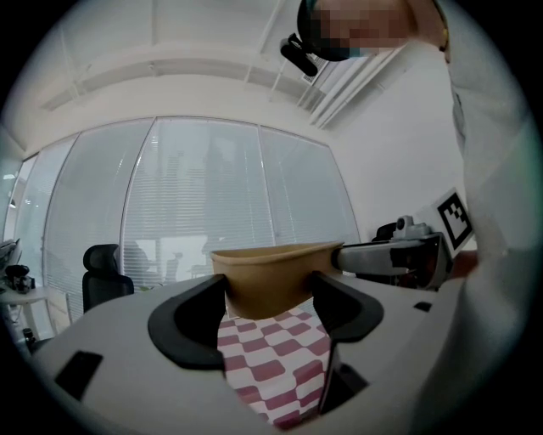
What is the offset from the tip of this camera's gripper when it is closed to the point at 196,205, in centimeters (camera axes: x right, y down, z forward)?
(-51.5, -12.2, 69.3)

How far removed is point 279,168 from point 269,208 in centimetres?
43.3

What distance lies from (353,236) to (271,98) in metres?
2.206

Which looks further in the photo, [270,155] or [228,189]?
[270,155]

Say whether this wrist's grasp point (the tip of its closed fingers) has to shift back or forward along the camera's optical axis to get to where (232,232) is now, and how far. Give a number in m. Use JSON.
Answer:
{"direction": "forward", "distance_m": 0.743}

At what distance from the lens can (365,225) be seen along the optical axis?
1.414 metres

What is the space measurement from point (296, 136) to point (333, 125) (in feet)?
3.119

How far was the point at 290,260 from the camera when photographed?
0.087 m

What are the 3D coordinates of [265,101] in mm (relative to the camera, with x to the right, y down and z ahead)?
(-78, -1595, 1445)

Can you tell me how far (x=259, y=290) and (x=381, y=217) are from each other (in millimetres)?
1776

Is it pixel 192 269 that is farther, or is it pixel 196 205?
pixel 196 205

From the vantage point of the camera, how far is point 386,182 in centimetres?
118.1

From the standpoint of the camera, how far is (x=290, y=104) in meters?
1.658

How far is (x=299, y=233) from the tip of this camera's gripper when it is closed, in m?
0.977

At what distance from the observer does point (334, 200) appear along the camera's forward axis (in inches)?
53.52

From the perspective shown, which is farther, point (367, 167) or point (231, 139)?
point (367, 167)

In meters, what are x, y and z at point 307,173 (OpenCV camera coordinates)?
(0.394, -0.445, 1.307)

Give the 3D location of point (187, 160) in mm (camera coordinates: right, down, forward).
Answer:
(-651, -430, 850)

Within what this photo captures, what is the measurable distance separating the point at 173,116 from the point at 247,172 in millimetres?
973

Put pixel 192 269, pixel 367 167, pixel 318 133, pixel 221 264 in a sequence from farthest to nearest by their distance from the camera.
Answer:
pixel 318 133 > pixel 367 167 > pixel 192 269 > pixel 221 264

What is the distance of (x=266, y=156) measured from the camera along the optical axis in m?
1.160

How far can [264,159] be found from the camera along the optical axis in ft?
3.731

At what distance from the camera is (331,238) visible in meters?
1.180

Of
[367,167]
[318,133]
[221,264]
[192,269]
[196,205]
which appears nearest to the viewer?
[221,264]

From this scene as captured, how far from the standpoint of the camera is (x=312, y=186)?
128.1cm

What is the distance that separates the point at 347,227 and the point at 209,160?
1.530 meters

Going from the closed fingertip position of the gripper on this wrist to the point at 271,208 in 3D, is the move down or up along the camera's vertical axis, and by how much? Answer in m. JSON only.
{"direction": "up", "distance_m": 0.107}
